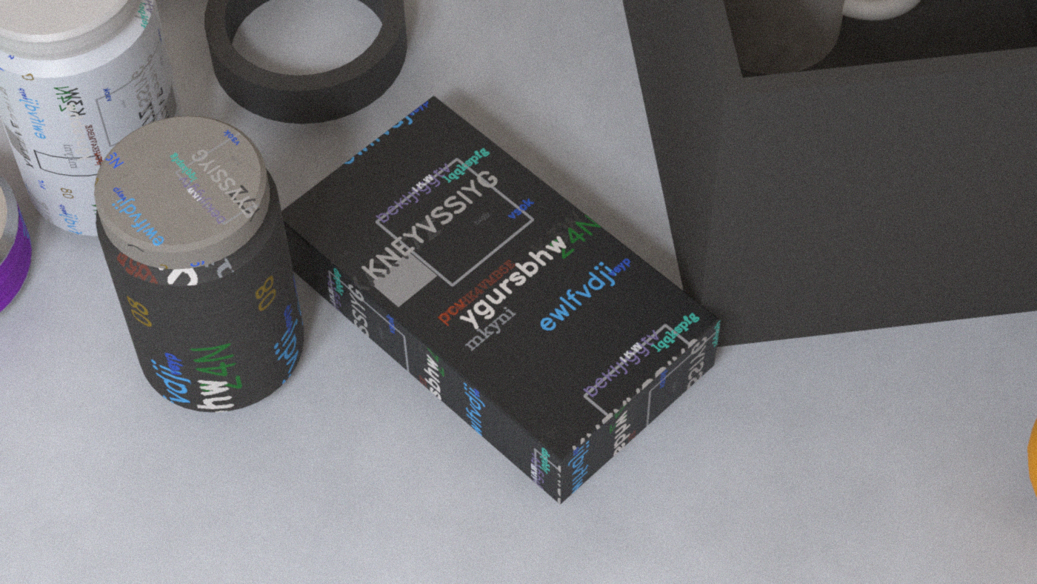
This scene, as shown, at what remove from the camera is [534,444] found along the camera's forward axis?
77.6cm

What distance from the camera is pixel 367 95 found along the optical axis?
913 mm

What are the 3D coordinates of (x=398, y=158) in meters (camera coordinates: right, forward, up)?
(-0.053, 0.853, 0.059)

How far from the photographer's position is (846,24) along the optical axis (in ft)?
3.084

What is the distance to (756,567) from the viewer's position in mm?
781

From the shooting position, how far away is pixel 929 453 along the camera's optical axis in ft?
2.655

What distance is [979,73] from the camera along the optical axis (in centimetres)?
70.6

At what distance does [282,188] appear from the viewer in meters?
0.892

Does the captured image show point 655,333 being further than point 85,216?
No

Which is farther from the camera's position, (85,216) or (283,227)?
(85,216)

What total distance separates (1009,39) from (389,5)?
0.299 m

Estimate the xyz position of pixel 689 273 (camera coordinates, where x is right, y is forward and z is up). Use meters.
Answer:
(0.074, 0.832, 0.008)

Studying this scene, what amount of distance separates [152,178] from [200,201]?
0.073 ft

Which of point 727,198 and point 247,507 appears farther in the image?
point 247,507

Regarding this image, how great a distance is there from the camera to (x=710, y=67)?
0.723 metres

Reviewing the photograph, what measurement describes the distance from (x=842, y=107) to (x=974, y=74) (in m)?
0.049

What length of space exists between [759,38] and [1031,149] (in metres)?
0.188
